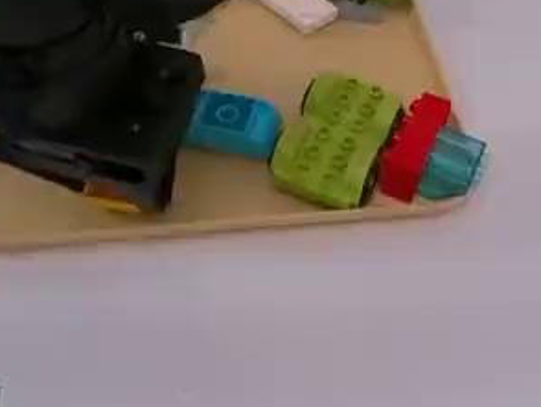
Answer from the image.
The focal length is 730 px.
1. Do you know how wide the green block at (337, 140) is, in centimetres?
about 5.9 centimetres
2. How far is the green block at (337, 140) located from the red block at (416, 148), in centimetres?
about 4.8 centimetres
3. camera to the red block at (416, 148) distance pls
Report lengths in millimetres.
about 424 millimetres
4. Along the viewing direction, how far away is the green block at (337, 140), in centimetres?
about 43.6 centimetres
